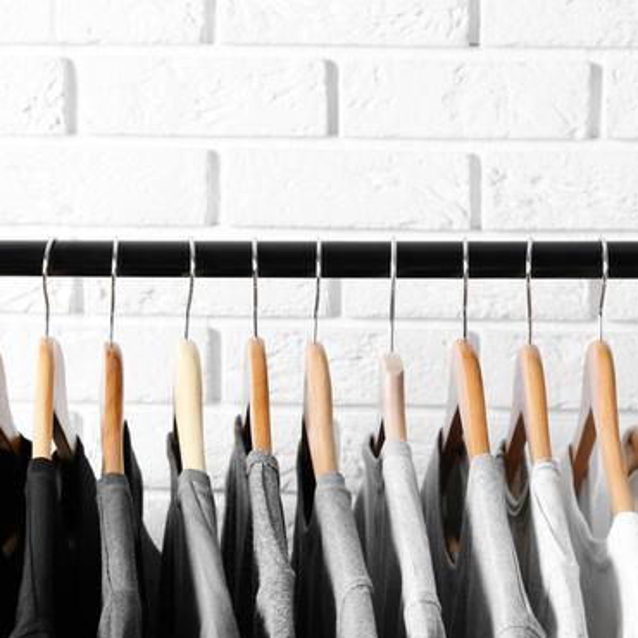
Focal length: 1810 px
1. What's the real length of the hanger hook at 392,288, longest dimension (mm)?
The estimated length of the hanger hook at 392,288 is 70 millimeters.
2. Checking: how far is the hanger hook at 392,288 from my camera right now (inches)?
The distance from the camera to the hanger hook at 392,288 is 44.2 inches.
